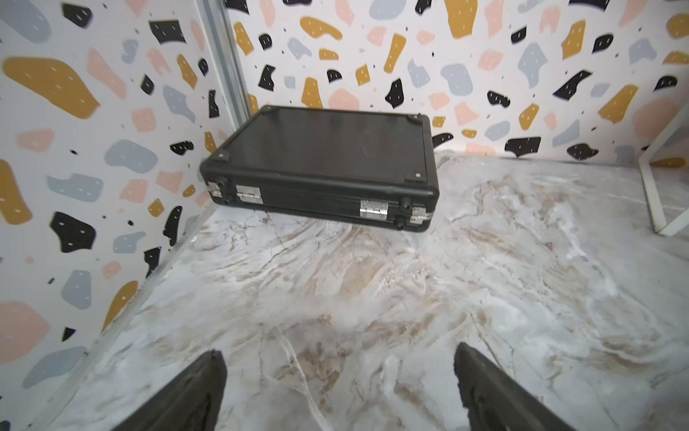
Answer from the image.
From where the picture was taken, the black case seen at <324, 163> is about 295mm away.
The longest side of the black case seen at <324, 163> is approximately 284mm.
